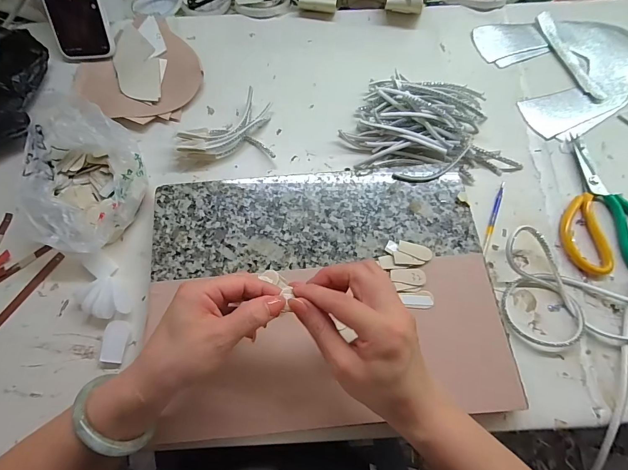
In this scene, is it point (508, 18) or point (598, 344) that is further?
point (508, 18)

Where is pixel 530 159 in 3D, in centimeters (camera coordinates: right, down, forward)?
(28.6, -10.2, 47.0)

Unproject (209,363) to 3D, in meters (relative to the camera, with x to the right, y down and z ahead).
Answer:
(-0.077, 0.094, 0.237)

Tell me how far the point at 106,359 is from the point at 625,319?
58.0 cm

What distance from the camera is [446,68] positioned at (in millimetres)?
514

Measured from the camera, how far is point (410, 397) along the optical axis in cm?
24.1

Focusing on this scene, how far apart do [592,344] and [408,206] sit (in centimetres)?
25.0

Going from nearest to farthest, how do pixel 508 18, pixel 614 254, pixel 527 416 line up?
pixel 527 416, pixel 614 254, pixel 508 18

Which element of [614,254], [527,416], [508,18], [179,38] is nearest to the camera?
[527,416]

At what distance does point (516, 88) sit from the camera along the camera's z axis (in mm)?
505

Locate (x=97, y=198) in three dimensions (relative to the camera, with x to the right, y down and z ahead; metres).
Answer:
(-0.274, -0.046, 0.394)

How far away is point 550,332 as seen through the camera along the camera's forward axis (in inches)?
15.62

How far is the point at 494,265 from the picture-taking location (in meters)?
0.42

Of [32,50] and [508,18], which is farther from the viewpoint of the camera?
[508,18]

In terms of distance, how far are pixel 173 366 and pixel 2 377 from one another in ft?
0.88

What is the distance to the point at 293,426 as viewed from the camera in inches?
12.86

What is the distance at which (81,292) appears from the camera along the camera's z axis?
0.35 meters

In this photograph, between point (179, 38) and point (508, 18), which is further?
point (508, 18)

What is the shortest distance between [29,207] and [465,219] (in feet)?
1.69

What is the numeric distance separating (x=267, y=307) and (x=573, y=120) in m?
0.51

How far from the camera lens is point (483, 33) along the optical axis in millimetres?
541

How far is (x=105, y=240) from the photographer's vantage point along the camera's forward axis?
369 mm

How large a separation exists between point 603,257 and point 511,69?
29.4cm
